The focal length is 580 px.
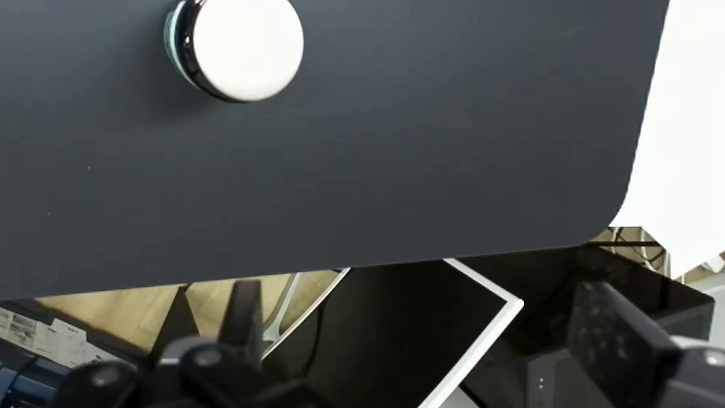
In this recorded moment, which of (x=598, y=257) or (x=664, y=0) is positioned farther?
(x=598, y=257)

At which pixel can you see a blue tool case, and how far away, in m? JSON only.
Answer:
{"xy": [11, 366], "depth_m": 0.850}

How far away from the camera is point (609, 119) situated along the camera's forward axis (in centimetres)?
53.4

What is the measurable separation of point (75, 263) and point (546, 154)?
391 mm

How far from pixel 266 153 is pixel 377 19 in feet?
0.408

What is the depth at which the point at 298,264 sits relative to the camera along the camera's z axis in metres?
0.452

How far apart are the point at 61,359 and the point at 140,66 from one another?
79.1 centimetres

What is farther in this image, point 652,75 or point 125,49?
point 652,75

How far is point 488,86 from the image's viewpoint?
47.6 cm

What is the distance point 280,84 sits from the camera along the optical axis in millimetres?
288

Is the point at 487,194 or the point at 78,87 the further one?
the point at 487,194

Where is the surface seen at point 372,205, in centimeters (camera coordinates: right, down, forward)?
(0.8, 0.2, 46.4)

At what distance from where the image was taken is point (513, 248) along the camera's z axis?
1.754 feet

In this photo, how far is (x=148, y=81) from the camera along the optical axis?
1.217ft

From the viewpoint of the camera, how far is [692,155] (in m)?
0.601

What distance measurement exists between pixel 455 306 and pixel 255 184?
23.76 inches

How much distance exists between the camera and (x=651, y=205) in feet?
1.967

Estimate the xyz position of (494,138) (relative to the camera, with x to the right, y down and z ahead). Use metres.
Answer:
(0.108, -0.053, 0.492)
